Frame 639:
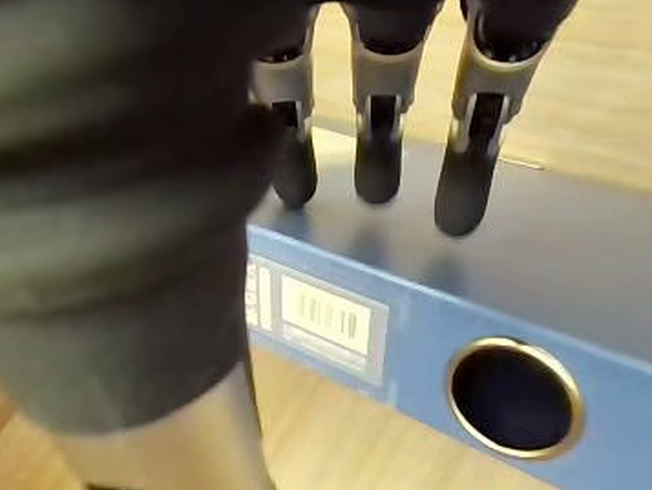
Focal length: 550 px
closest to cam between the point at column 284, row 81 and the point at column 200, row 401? The nearer one is the point at column 200, row 401.
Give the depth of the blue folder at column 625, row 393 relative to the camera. It's 130 mm away.
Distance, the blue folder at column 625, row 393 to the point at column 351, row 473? Estimated: 213 mm.
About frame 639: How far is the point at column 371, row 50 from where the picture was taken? Maybe 141 mm.
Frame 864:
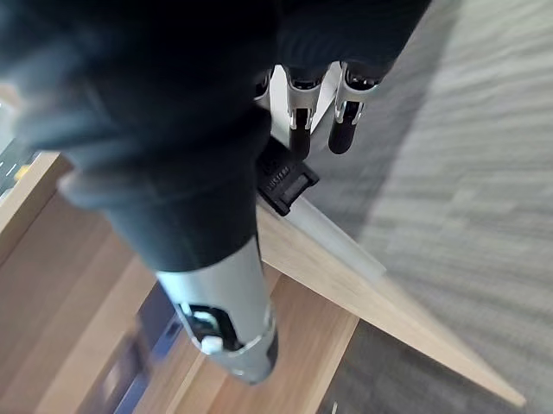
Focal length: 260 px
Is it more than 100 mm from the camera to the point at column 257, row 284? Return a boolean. false
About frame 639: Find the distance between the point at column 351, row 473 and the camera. Maybe 311 mm.
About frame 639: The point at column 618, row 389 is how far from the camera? About 131 mm from the camera.
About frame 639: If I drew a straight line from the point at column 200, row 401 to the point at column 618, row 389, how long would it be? Roughly 109 mm.
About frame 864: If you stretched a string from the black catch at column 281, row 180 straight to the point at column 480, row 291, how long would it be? Best guess: 758 mm.
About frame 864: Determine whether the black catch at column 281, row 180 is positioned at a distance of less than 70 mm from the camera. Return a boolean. false
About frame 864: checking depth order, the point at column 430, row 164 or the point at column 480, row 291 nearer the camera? That's the point at column 480, row 291.
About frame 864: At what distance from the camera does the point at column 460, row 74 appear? 1093 mm or so.
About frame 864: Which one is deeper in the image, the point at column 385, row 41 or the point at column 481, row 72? That would be the point at column 481, row 72.
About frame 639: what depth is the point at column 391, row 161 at The depth is 178 mm.
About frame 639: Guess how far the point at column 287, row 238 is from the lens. Around 167 mm.
